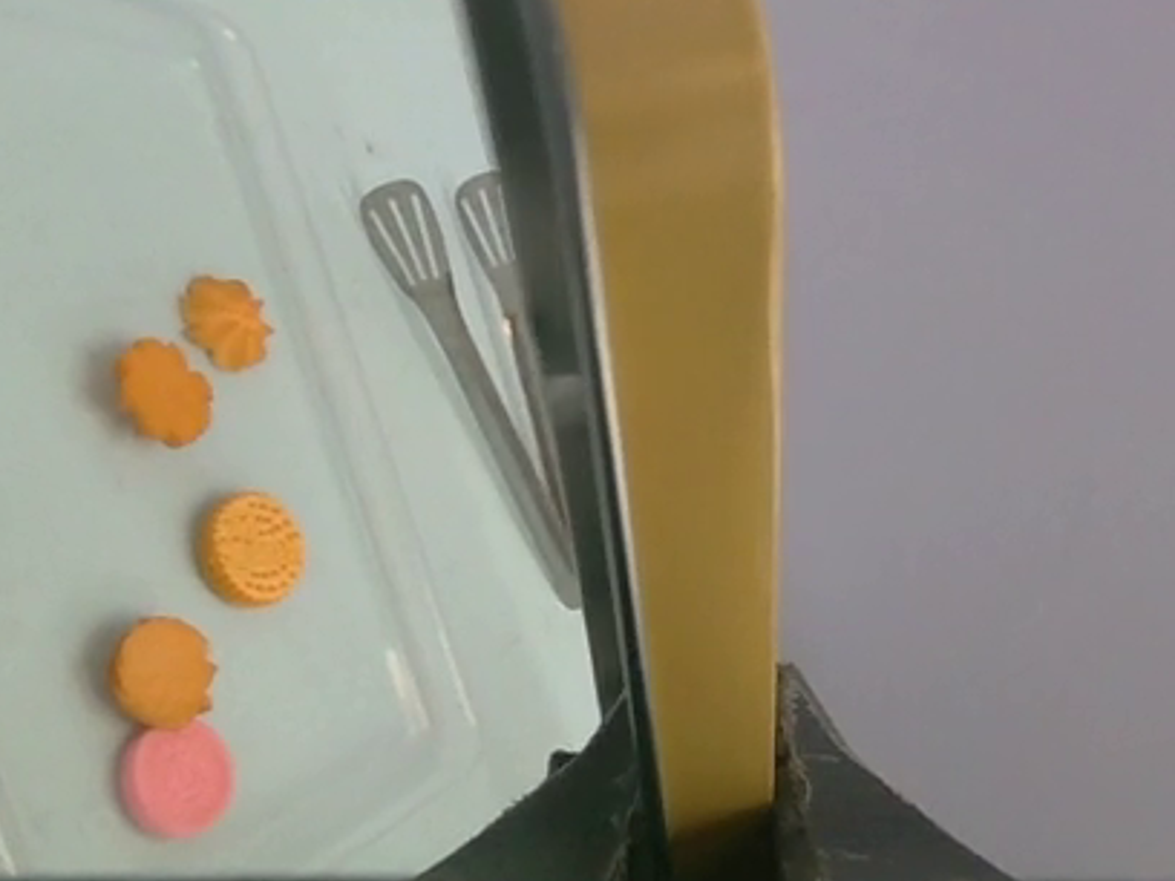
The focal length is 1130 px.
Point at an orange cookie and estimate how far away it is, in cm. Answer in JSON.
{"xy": [249, 545], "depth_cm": 47.4}
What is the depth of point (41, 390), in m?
0.42
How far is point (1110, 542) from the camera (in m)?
0.81
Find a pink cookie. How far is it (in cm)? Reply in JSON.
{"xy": [174, 770], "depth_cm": 42.2}
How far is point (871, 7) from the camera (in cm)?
75.8
